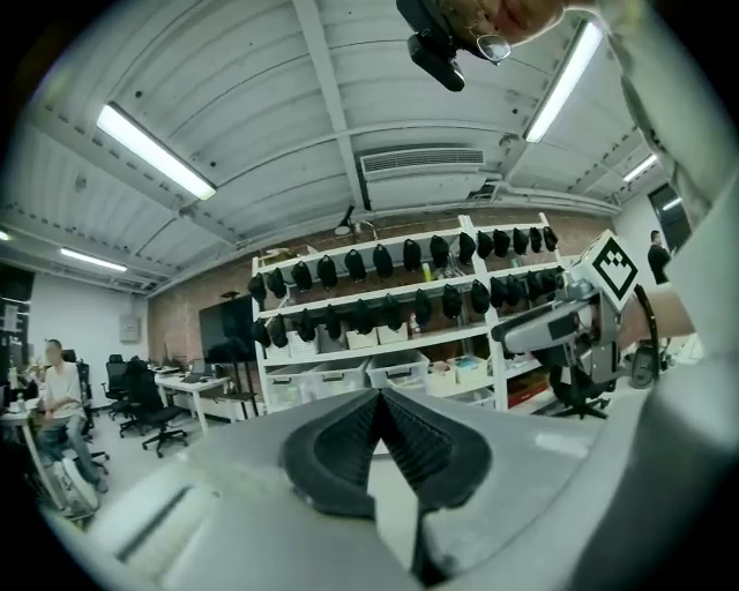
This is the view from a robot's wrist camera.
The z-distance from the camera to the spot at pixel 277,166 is 135 cm.
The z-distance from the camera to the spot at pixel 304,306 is 134 cm.
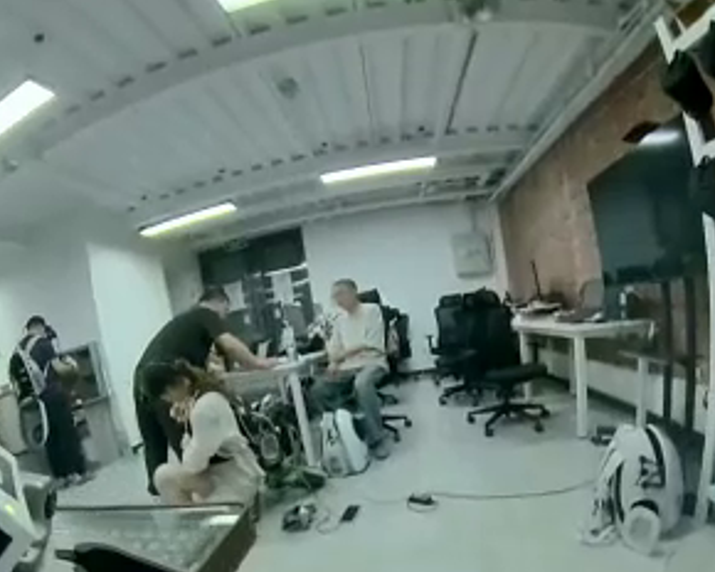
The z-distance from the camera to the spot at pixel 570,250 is 337 cm.
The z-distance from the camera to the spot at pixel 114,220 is 425 cm.
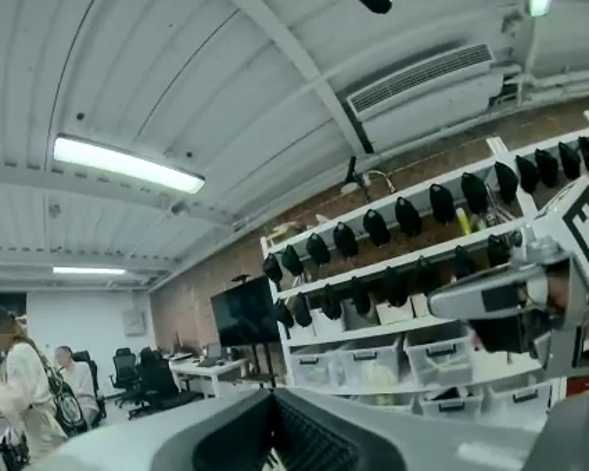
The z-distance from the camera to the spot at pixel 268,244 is 193 cm.
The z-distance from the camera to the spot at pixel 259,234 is 283 cm.
